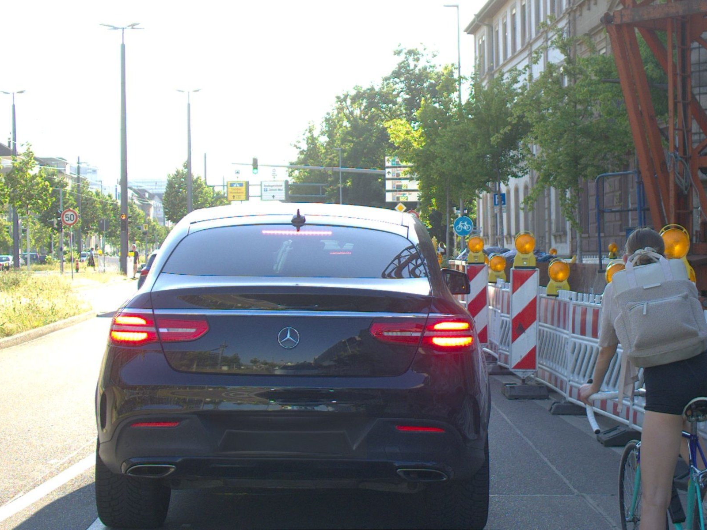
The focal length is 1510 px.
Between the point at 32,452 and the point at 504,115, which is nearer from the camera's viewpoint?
the point at 32,452

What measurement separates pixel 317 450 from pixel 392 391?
0.44m

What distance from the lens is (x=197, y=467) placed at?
7.08 metres

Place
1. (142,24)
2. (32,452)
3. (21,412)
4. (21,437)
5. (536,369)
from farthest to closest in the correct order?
(142,24), (536,369), (21,412), (21,437), (32,452)

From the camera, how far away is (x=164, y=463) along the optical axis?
703 cm

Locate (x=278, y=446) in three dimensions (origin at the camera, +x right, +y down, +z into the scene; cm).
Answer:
(-34, 81, 681)

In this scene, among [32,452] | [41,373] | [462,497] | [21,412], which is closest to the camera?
[462,497]

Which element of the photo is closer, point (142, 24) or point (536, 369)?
point (536, 369)

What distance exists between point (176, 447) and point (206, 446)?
0.15m

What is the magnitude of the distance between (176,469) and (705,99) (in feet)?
33.8

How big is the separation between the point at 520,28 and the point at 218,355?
59.4 m

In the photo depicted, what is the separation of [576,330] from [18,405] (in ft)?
17.9

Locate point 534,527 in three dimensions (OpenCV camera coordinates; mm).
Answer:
(998, 1440, 8359)

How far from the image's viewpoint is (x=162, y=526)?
7.79m

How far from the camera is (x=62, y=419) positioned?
1297 centimetres

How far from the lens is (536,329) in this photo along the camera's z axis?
15.4 metres

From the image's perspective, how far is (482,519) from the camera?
7669 millimetres

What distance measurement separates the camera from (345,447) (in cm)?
697

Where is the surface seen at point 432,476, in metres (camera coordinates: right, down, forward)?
(0.37, 0.97, 7.00)

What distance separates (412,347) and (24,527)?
2.52 m

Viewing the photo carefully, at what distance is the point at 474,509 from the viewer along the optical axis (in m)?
7.65

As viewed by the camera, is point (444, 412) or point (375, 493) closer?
point (444, 412)

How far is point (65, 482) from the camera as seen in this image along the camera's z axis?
9566mm
